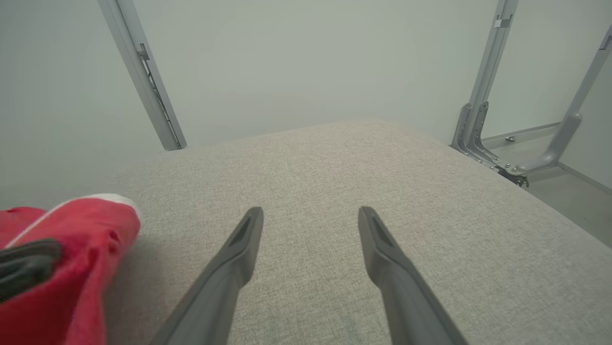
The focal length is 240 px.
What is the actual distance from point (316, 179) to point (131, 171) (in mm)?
255

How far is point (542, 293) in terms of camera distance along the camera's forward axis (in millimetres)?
148

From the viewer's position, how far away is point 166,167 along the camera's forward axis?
31.9 centimetres

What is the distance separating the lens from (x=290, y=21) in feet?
1.904

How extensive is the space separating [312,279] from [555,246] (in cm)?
19.2

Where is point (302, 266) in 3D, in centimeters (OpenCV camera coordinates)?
(-0.2, 5.7, 17.8)

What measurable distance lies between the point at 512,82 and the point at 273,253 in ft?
3.541

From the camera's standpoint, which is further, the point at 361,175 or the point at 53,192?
the point at 53,192

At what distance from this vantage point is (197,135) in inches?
26.94

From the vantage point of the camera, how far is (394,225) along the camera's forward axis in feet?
0.673

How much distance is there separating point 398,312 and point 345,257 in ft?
0.393

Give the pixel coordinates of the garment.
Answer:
(71, 240)

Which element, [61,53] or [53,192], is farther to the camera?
[53,192]

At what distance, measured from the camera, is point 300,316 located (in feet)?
0.491

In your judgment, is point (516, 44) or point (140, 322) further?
point (516, 44)

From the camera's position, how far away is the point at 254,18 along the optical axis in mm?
560

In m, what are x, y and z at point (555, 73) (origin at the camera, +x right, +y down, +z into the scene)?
(0.932, -0.437, 0.825)

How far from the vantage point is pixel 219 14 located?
1.772 feet
